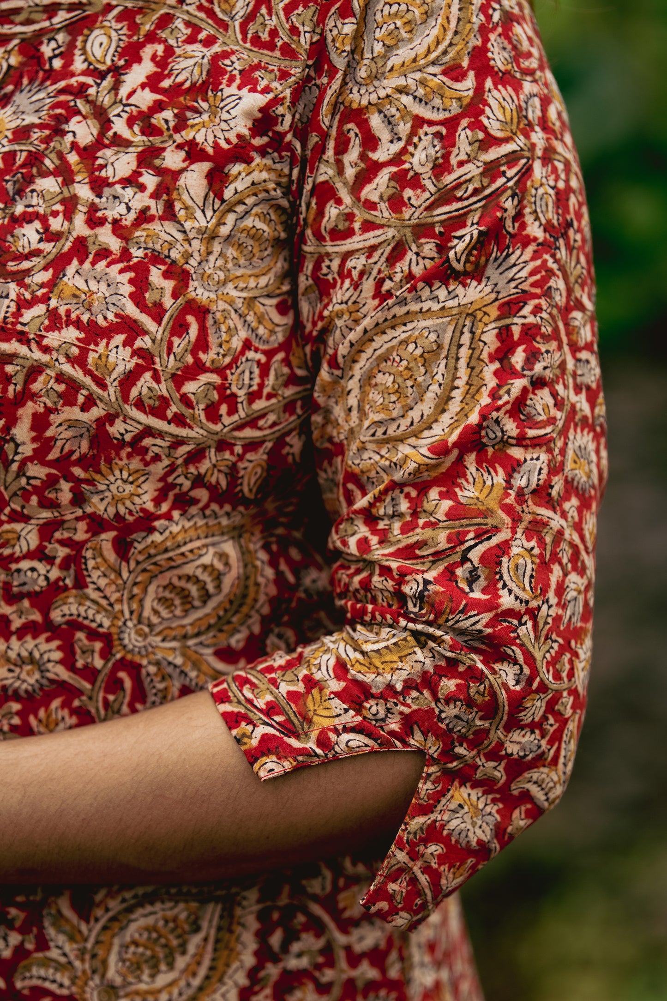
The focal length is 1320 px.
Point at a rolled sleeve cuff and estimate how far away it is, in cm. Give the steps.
Pixel: (334, 730)
Edges: (266, 660), (450, 892)
Size in pixels = sqrt((450 - 266)^2 + (892 - 660)^2) = 296 px
Actual size: about 13.5 cm
Depth = focal length * actual size / size in pixels = 1320 * 13.5 / 296 = 60.2 cm
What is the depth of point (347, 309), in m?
0.595
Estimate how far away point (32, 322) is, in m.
0.607
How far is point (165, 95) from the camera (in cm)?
61.4
